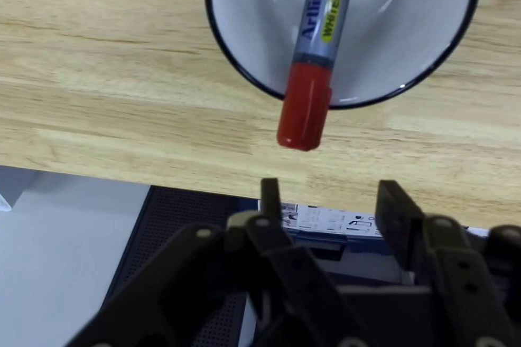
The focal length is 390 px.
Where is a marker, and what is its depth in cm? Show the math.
Position in the image: (304, 82)
Endpoints: (294, 51), (334, 59)
Apparent size = √((334 - 294)² + (59 - 51)²) = 41 px
True size ≈ 1.7 cm
Distance = focal length × true size / apparent size = 390 × 1.7 / 41 = 16.2 cm
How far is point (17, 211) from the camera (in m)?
1.029
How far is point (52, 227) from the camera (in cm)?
101.6
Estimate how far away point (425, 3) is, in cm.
15.3
